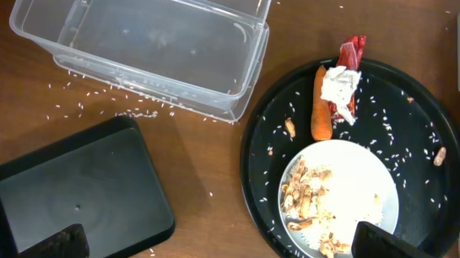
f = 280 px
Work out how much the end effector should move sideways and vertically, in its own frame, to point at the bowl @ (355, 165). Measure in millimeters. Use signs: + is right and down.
[211, 153]
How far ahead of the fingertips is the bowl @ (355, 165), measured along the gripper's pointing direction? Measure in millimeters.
301
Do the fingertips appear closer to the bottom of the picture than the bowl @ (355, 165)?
yes
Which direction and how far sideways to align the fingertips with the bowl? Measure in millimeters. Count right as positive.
211
